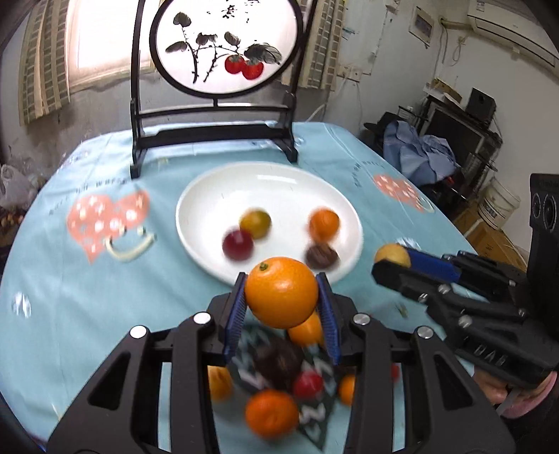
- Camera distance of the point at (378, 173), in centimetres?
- 47.9 centimetres
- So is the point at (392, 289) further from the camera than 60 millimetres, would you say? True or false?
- True
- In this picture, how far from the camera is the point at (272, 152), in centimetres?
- 48.6 centimetres
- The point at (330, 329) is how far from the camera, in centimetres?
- 8.1 centimetres
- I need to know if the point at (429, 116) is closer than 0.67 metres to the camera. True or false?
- False
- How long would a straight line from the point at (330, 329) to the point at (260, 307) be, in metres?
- 0.036 metres
